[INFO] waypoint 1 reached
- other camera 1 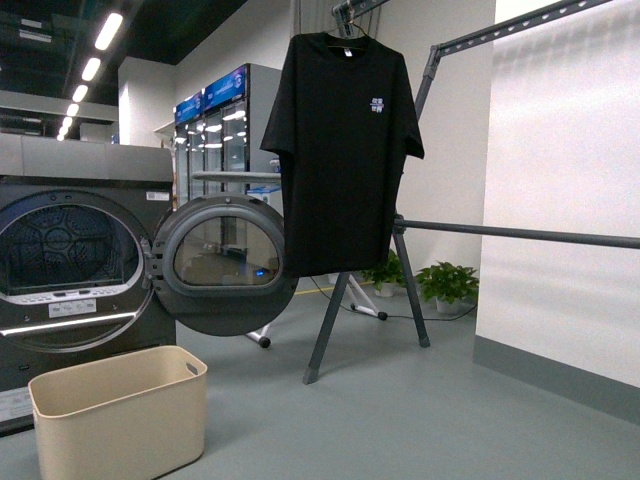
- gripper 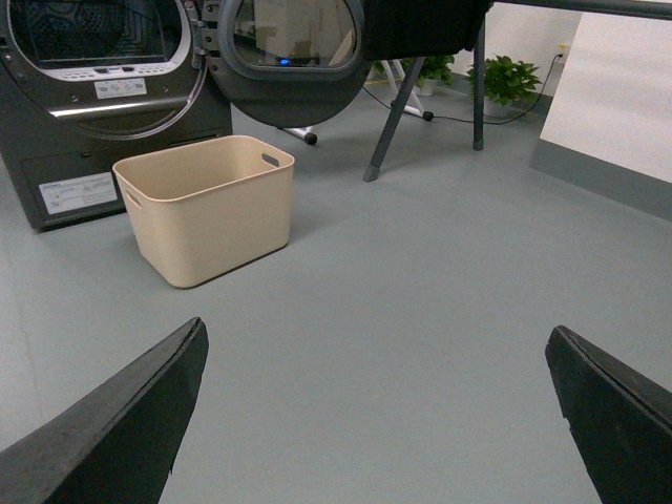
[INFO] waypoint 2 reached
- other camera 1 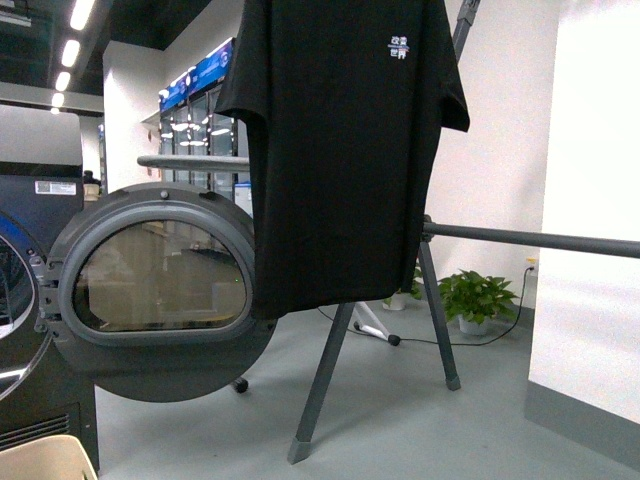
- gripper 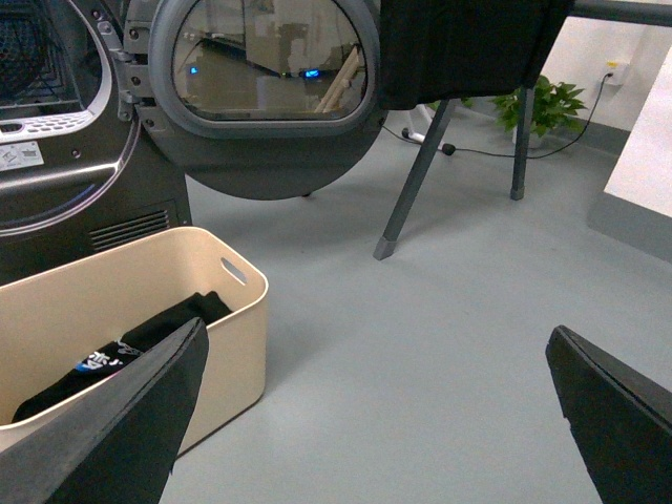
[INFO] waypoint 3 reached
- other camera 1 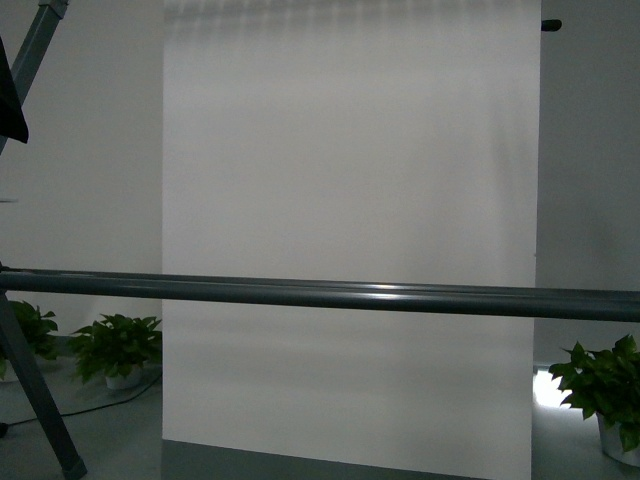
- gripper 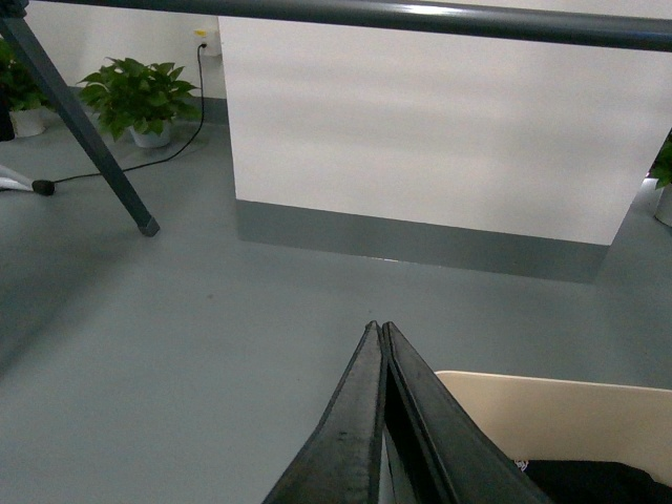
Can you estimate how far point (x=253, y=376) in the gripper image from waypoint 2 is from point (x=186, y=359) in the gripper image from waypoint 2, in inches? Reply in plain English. Around 22.0 inches, point to point.
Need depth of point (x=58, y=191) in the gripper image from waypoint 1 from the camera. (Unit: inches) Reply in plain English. Close to 42.9 inches.
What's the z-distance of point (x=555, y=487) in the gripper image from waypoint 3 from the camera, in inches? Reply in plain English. I'd estimate 21.8 inches.
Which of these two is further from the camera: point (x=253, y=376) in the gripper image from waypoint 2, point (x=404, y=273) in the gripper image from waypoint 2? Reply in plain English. Point (x=404, y=273) in the gripper image from waypoint 2 sits farther back.
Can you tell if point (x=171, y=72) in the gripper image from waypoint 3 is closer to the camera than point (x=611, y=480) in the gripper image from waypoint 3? No.
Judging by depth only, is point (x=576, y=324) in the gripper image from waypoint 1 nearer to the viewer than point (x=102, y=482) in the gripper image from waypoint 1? No.
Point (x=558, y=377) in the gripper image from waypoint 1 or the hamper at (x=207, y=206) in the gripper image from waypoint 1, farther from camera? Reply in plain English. Probably the hamper at (x=207, y=206) in the gripper image from waypoint 1.
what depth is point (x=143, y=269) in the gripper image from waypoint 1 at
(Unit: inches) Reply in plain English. Looks like 39.7 inches.
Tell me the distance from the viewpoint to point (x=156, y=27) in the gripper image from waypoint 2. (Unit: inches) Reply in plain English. I'd say 25.8 inches.
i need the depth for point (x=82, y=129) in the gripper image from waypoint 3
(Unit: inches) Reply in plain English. About 32.4 inches.
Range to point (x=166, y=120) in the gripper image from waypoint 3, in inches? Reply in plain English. Somewhere near 59.1 inches.
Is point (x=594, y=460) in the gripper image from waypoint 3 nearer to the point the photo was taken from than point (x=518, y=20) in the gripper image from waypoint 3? No.
